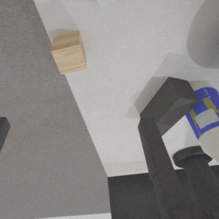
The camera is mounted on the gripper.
### How far does the hand need to go straight ahead to be even with the bottle in meters?
0.058m

### Left or right of the claw is the bottle?
right

### How far forward along the approach axis does the cube at (69,52) sit relative to the gripper's fingertips in meters?
0.092m

### Exercise: find the lateral displacement from the fingertips to the cube at (69,52). Give it in meters.
left by 0.010m

